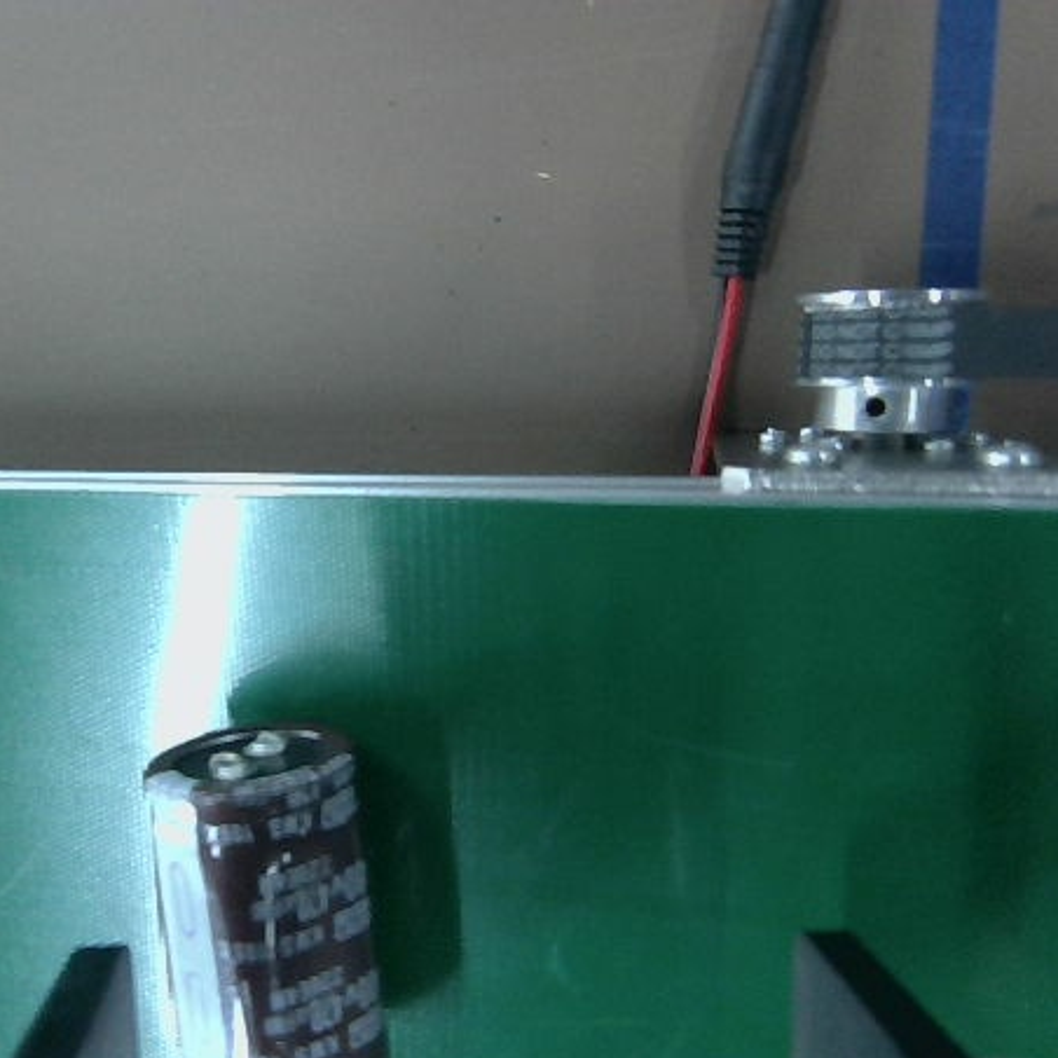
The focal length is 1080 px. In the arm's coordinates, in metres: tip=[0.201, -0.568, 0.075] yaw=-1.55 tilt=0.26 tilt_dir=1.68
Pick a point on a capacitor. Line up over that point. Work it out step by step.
Capacitor: pixel (263, 888)
Going straight down, the gripper lands at: (474, 918)
Offset right in the image ≈ -0.027 m
Offset up in the image ≈ 0.014 m
Image right, in the arm's axes = (cos(yaw), sin(yaw)) = (cos(-1.55), sin(-1.55)) = (0.021, -1.000)
Image up, in the arm's axes = (-sin(yaw), cos(yaw)) = (1.000, 0.021)
Move = offset right × image right + offset up × image up = -0.027 × (0.021, -1.000) + 0.014 × (1.000, 0.021) = (0.013, 0.027) m
New position = tip + move = (0.201, -0.568) + (0.013, 0.027) = (0.214, -0.541) m
Length of the move = √(0.013² + 0.027²) = 0.030 m
Lined up before the move (within 0.02 m)? 0.030 ≥ 0.02, so no
